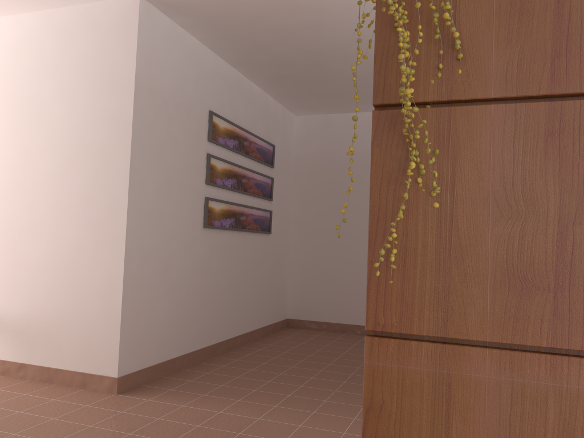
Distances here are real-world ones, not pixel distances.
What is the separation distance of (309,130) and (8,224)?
3469 millimetres

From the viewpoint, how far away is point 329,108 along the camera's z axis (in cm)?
566

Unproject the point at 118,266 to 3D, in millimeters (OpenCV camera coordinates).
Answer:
(-1079, 292, 3141)

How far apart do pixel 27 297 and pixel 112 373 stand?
832 mm

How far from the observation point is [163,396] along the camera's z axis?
10.1ft

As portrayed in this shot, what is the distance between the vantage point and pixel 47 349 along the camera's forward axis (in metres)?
3.29

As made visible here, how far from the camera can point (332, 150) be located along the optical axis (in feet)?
19.2

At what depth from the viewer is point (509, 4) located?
838 mm

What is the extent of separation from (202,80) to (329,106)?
1953mm

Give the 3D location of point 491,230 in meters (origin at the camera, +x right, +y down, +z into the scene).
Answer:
(0.33, 0.02, 0.83)

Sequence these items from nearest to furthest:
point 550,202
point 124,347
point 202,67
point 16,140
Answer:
1. point 550,202
2. point 124,347
3. point 16,140
4. point 202,67

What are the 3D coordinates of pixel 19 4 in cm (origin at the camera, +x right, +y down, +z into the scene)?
(-184, -145, 341)

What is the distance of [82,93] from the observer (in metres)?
3.32

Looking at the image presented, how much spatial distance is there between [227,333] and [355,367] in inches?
46.3

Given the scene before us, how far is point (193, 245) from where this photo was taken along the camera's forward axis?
3.89 meters

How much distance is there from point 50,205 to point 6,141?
621 mm

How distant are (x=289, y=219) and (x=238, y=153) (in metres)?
1.51

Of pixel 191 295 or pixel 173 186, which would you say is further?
pixel 191 295

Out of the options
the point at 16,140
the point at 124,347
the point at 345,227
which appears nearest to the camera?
the point at 124,347

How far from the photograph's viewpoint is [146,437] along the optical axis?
2431mm

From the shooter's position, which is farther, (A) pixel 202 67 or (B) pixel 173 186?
(A) pixel 202 67

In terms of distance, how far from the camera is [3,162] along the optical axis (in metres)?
3.52

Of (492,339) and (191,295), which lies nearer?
(492,339)
